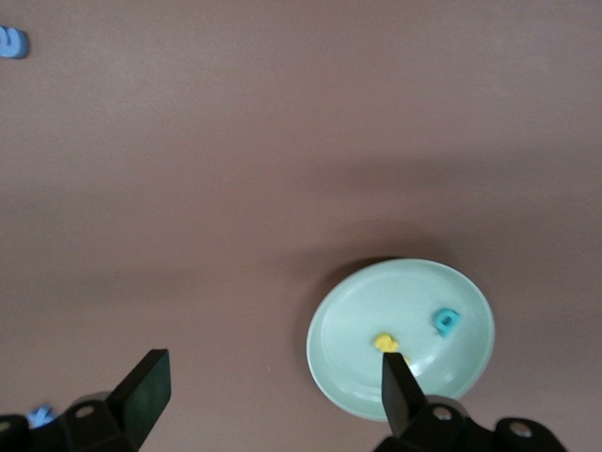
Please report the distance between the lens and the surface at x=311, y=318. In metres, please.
0.40
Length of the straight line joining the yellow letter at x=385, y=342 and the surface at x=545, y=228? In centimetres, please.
21
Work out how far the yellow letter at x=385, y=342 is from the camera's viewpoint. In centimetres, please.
40
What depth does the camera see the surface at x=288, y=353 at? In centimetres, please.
41
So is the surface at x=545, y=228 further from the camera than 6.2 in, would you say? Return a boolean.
True
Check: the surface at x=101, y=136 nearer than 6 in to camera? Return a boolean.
False
